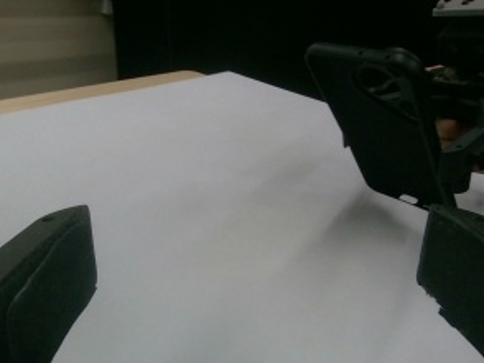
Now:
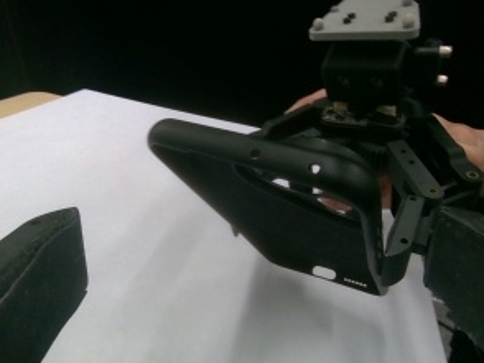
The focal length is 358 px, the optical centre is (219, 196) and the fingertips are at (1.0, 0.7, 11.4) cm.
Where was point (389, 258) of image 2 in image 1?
[444, 155]
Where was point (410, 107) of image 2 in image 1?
out of view
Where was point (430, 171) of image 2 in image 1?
out of view
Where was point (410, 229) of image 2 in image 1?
[467, 141]
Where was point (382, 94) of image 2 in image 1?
[482, 58]
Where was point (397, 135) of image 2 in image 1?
out of view
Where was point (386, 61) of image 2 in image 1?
out of view
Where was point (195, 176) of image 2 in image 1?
[326, 83]
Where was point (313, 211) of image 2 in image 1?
[400, 118]
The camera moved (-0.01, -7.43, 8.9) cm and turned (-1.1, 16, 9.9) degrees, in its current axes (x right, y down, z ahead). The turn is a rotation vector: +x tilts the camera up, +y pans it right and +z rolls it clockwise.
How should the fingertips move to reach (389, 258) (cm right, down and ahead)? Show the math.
Match in image 1: (444, 155)
Lens distortion: small
With the camera's turn undone = (444, 155) rotated by (1.1, -16, -9.9) degrees = (314, 127)
Parallax in y = 127 - 258 = -131 px
Pixels from centre = 127 - 196 = -69 px
Depth = (focal length * move down - pixels from centre * move ahead) / parallax = (358 * (-7.43) - (-69) * 8.9) / (-131) = (-2659.94 - (-614.1)) / (-131) = -2045.84 / (-131) = 15.6 cm
Right of the camera = (x - centre x) * depth / focal length = (389 - 219) * 15.6 / 358 = 7.4 cm
Down from the camera = (y - centre y) * depth / focal length = (258 - 196) * 15.6 / 358 = 2.7 cm
From the fingertips = (right, down, depth) - fingertips = (7.4, 2.7, 15.6) - (1.0, 0.7, 11.4) = (6.4, 2.0, 4.2) cm
Is that point where the fingertips would close? no
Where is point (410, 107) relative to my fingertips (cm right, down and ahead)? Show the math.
Match in image 1: out of view, so can't triangulate
Depth by eye ~ 21.3 cm
Right of the camera ~ 11.5 cm
Down from the camera ~ -5.4 cm
From the fingertips = (right, down, depth) - fingertips = (11.5, -5.4, 21.3) - (1.0, 0.7, 11.4) = (10.5, -6.1, 9.9) cm
Is that point where the fingertips would close? no
